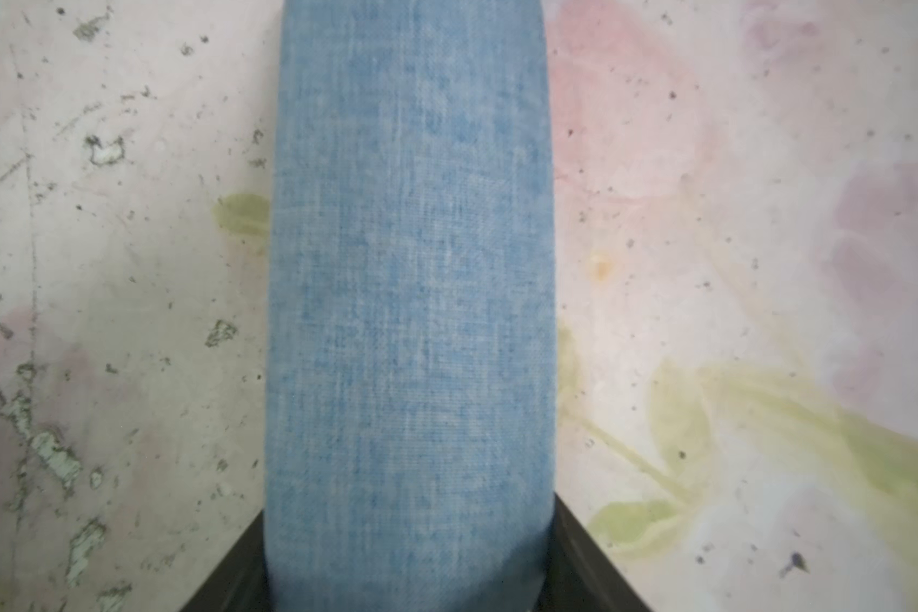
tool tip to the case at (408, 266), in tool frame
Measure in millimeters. left: 0 millimeters, up: 63 millimeters and forward: 2 millimeters
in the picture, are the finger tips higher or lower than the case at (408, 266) lower
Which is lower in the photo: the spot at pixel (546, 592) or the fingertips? the spot at pixel (546, 592)
